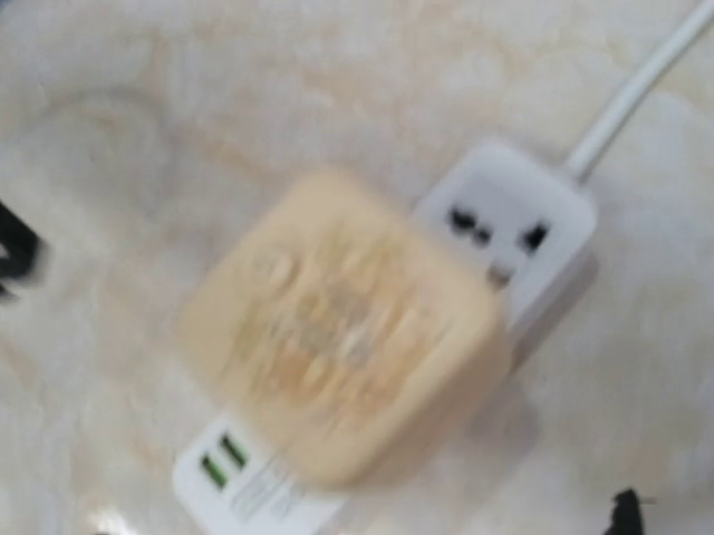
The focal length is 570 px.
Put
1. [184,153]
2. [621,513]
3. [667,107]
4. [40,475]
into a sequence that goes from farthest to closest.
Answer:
[184,153], [40,475], [667,107], [621,513]

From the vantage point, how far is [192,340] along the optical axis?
0.390ft

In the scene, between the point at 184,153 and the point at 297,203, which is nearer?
the point at 297,203

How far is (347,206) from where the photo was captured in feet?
0.39

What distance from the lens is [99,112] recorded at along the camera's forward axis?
292 mm

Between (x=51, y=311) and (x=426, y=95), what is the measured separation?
199mm

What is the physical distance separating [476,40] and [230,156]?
121 mm

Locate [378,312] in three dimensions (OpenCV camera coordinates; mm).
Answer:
(5, 9, 108)

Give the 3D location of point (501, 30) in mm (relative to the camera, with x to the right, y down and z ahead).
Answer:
(66, -104, 234)

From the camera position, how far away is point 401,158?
22.6 centimetres

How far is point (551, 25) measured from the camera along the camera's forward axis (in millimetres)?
228

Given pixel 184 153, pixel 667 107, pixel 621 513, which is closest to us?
pixel 621 513

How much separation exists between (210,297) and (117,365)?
5.30 inches

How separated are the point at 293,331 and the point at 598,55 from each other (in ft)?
0.61

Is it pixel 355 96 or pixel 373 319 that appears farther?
pixel 355 96

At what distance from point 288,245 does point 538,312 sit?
91mm

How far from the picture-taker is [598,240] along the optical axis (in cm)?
19.2

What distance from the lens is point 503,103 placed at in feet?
0.73

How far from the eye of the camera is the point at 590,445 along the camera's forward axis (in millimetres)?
170

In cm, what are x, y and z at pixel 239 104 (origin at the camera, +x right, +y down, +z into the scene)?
(-5.3, -7.8, 26.2)

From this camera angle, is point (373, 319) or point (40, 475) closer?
point (373, 319)

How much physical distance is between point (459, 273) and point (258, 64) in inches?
7.93

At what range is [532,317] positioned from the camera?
18.1 centimetres
